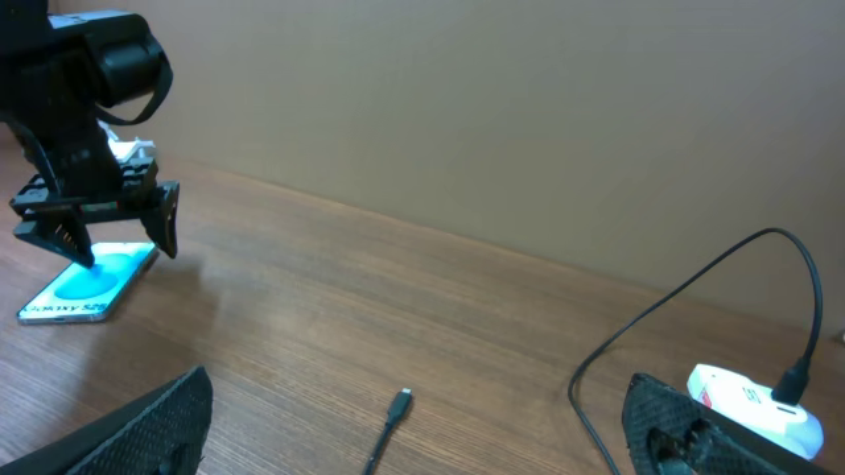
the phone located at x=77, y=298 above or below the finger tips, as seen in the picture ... above
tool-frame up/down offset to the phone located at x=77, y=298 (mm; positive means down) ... 142
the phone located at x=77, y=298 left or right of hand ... left
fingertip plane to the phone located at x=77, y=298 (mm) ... 256
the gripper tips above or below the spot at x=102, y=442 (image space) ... above
